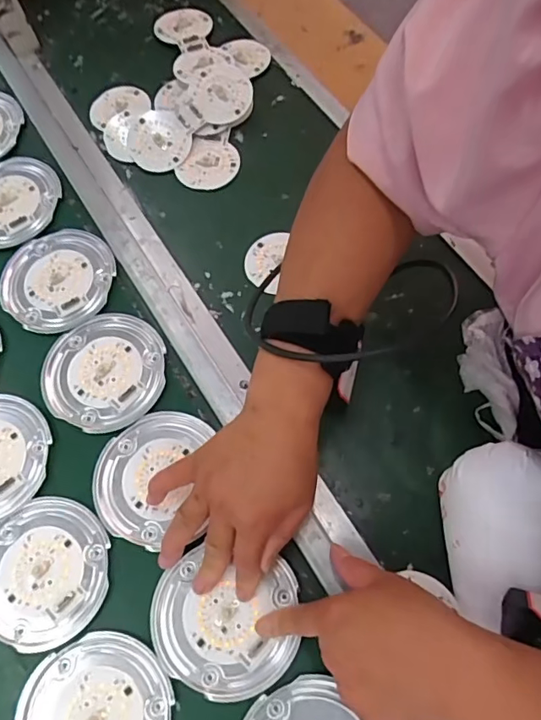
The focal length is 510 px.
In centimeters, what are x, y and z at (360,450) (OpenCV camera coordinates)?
(7.0, 7.1, 38.9)

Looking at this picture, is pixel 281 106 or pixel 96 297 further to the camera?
pixel 281 106

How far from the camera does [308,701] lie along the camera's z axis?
12.88 inches

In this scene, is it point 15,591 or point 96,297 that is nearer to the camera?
point 15,591

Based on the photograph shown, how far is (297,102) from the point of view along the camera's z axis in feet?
1.817

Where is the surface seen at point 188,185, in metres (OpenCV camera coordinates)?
(-0.080, -0.170, 0.515)

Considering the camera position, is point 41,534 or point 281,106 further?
point 281,106

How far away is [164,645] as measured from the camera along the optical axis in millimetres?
348

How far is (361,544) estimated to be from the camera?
1.200 ft

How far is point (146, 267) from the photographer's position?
1.545 ft

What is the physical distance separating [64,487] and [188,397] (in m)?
0.121

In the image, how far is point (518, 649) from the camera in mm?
237

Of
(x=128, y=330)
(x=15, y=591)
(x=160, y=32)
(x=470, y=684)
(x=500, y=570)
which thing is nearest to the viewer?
(x=470, y=684)

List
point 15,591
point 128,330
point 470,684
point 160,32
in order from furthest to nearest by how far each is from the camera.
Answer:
point 160,32
point 128,330
point 15,591
point 470,684

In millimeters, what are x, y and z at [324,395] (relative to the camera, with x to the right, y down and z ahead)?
(35, 24, 329)

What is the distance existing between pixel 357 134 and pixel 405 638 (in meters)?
0.280

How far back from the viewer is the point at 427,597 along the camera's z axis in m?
0.272

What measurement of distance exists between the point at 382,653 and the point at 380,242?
0.763ft

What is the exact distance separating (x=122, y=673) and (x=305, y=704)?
0.129m

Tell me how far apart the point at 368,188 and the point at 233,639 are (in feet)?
1.017

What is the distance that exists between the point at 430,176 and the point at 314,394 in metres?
0.142

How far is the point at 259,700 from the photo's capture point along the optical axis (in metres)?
0.329

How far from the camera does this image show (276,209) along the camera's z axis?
1.620 ft
